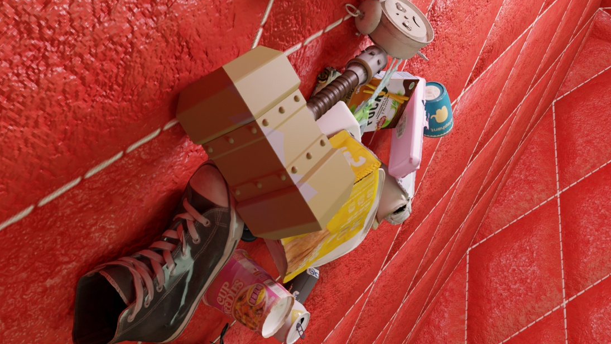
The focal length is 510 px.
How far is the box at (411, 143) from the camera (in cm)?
96.5
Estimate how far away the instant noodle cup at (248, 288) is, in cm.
75.0
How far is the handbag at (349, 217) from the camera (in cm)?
86.2
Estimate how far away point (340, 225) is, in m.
0.688
